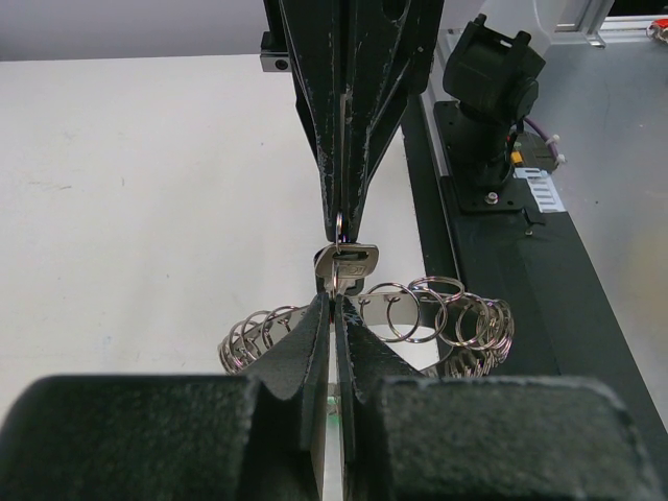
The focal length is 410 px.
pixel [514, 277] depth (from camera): 16 in
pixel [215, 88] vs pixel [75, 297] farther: pixel [215, 88]
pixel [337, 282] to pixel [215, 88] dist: 22 in
